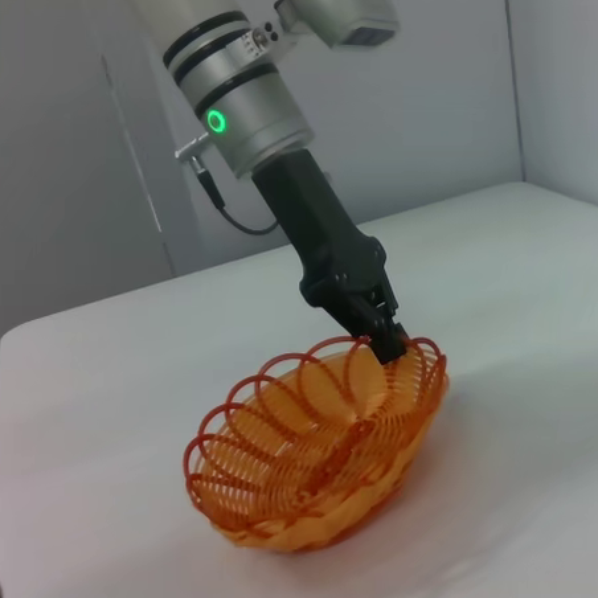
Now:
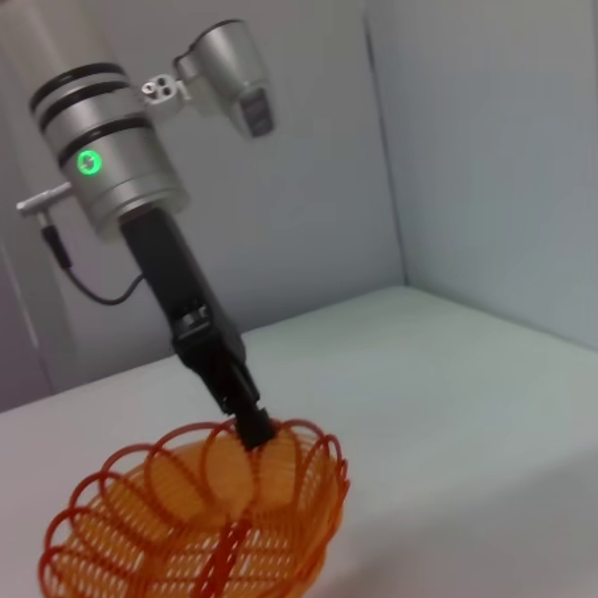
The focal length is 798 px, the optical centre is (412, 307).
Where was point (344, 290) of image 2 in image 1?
[460, 185]
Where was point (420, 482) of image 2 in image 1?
[539, 378]
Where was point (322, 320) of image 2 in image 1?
[437, 215]
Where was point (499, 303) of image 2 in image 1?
out of view
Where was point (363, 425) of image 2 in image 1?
[480, 319]
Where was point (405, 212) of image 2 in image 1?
[527, 103]
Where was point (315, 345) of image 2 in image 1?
[431, 240]
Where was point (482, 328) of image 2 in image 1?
out of view
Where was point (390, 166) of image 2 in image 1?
[514, 52]
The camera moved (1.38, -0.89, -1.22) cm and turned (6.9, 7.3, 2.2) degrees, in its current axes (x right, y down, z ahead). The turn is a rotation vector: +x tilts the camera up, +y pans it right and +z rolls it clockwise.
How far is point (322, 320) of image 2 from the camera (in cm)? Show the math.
Same point in image 1: (437, 215)
Lens distortion: small
Corrected for the turn = (437, 215) rotated by (-6.9, -7.3, -2.2) degrees = (333, 312)
Parallax in x = 333 − 322 = 11 px
Pixels from centre = 333 − 412 = -79 px
Depth = (focal length × move right − pixels from centre × move ahead) / parallax = (798 × 1.38 − (-79) × (-1.22)) / 11 = (1101.24 − 96.38) / 11 = 1004.86 / 11 = 91.4 cm
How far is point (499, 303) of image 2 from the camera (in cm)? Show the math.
Same point in image 1: out of view, so can't triangulate
Depth ≈ 83.1 cm
